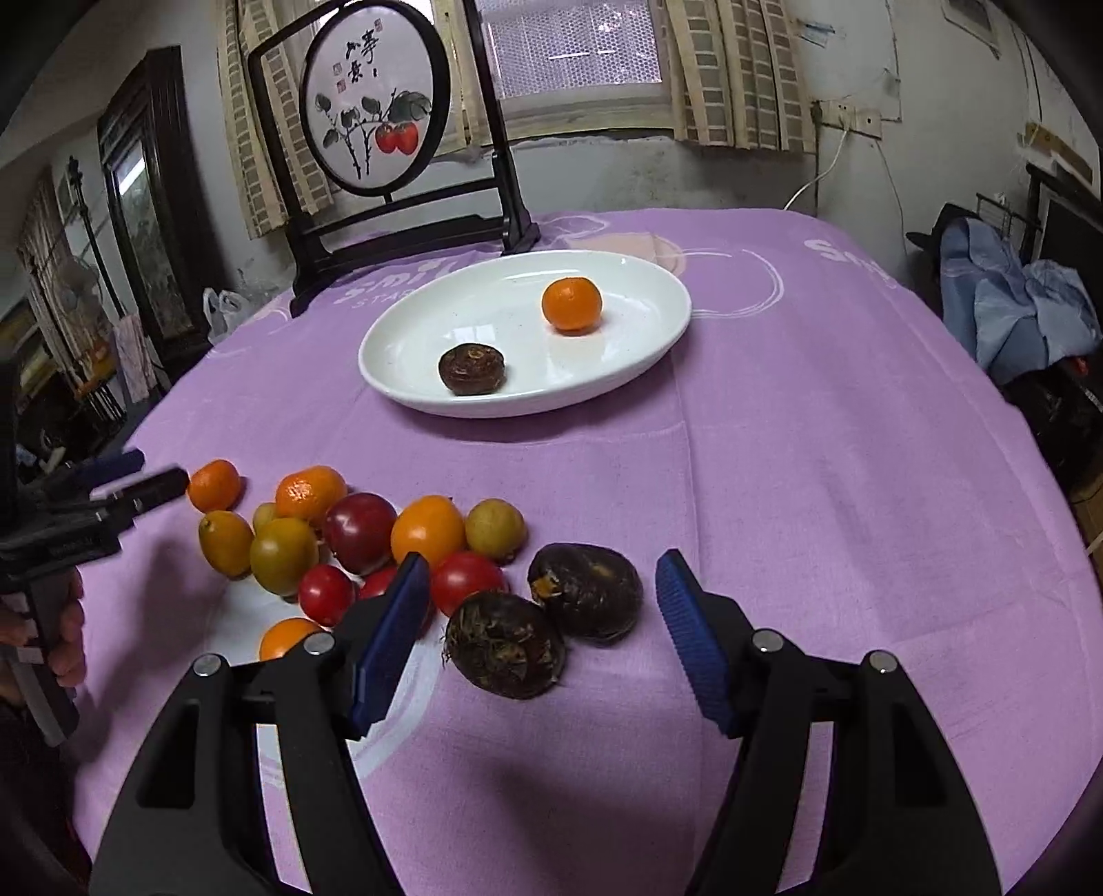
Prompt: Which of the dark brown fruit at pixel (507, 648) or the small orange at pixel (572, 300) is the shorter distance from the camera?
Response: The dark brown fruit

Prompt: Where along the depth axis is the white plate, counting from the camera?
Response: 379 mm

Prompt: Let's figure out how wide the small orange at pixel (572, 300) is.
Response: 44 mm

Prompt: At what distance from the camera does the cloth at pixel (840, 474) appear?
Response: 178 mm

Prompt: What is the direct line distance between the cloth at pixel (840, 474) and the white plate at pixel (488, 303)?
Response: 323 mm

